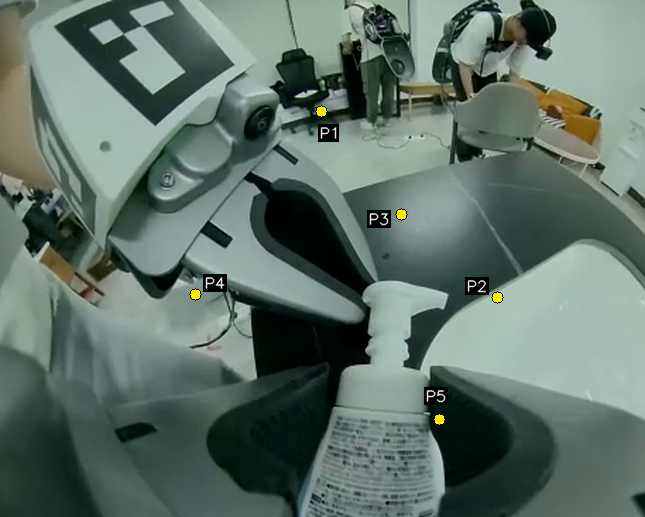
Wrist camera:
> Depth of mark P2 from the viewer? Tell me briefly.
Close to 12.7 cm.
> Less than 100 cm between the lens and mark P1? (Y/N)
N
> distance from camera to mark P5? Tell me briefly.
Somewhere near 7.7 cm.
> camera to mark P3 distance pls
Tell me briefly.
The depth is 20.7 cm.
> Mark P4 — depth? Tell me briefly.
The camera is 136.8 cm from mark P4.
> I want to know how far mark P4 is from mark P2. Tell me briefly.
Approximately 159.0 cm.
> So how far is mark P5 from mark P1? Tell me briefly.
Close to 341.0 cm.
